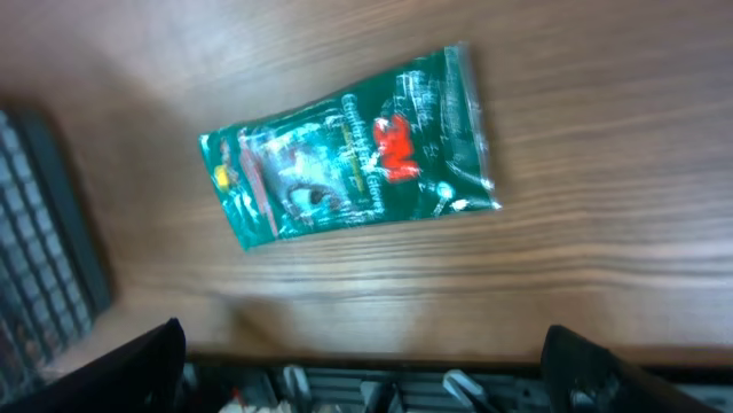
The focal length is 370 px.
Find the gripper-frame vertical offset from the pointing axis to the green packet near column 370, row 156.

Go 3.1 cm down.

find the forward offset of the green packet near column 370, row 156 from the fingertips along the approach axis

The green packet near column 370, row 156: 26.0 cm.

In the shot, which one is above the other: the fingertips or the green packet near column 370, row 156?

The green packet near column 370, row 156 appears above the fingertips in the shot.

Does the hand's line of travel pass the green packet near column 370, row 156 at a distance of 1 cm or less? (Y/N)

N.

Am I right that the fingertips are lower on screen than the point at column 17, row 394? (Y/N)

N.

